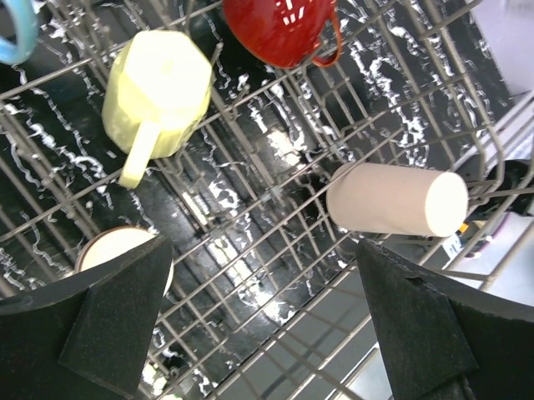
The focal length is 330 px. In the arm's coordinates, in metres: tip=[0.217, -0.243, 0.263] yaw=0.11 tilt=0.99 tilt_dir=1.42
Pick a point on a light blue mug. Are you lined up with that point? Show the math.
Light blue mug: pixel (21, 21)
Where the gripper would land, going straight down: (186, 234)
Gap right in the picture: about -0.134 m
Gap up in the picture: about 0.147 m
Picture right, in the arm's axes = (cos(yaw), sin(yaw)) = (cos(0.11), sin(0.11)) = (0.994, 0.110)
Picture up, in the arm's axes = (-sin(yaw), cos(yaw)) = (-0.110, 0.994)
Move = gap right * picture right + gap up * picture up = -0.134 * (0.994, 0.110) + 0.147 * (-0.110, 0.994) = (-0.149, 0.131) m
Goal = tip + move = (0.217, -0.243) + (-0.149, 0.131) = (0.068, -0.112) m
Length of the move = sqrt((-0.149)^2 + 0.131^2) = 0.198 m
Lined up (within 0.02 m)? 0.198 >= 0.02, so no
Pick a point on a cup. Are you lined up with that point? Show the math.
Cup: pixel (156, 100)
Where the gripper would land, going straight down: (186, 234)
Gap right in the picture: about -0.046 m
Gap up in the picture: about 0.098 m
Picture right, in the arm's axes = (cos(yaw), sin(yaw)) = (cos(0.11), sin(0.11)) = (0.994, 0.110)
Picture up, in the arm's axes = (-sin(yaw), cos(yaw)) = (-0.110, 0.994)
Move = gap right * picture right + gap up * picture up = -0.046 * (0.994, 0.110) + 0.098 * (-0.110, 0.994) = (-0.057, 0.092) m
Goal = tip + move = (0.217, -0.243) + (-0.057, 0.092) = (0.160, -0.151) m
Length of the move = sqrt((-0.057)^2 + 0.092^2) = 0.108 m
Lined up (within 0.02 m)? 0.108 >= 0.02, so no
